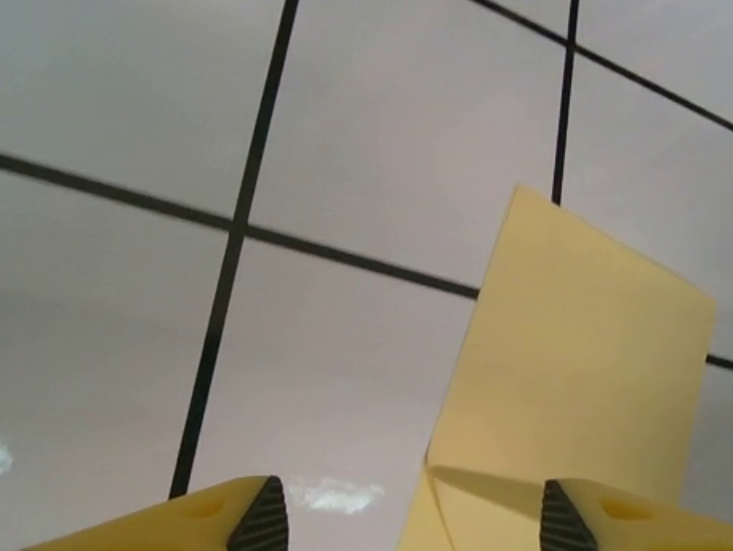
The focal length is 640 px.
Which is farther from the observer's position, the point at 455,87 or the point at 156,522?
the point at 455,87

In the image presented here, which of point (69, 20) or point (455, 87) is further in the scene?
point (455, 87)

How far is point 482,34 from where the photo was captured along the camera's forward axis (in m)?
0.209

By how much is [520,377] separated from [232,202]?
0.100 metres

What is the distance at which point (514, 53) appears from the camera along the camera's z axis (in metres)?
0.213

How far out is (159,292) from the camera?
156 millimetres

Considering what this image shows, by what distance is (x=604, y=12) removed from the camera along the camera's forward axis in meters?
0.234

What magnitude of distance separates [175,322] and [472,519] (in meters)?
0.098

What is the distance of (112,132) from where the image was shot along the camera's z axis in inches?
6.21

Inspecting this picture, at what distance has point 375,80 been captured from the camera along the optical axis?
0.622 ft

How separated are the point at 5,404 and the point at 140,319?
0.032 metres

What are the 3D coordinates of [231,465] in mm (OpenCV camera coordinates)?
(-33, 46, 156)

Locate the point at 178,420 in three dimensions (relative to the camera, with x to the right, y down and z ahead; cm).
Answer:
(-4.4, 3.4, 15.3)

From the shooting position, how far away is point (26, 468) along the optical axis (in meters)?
0.139

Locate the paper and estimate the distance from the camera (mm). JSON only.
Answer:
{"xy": [584, 353], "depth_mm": 204}

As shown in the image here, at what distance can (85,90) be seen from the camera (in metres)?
0.157

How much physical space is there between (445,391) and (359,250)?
47 millimetres

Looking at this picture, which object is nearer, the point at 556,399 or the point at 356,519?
the point at 356,519
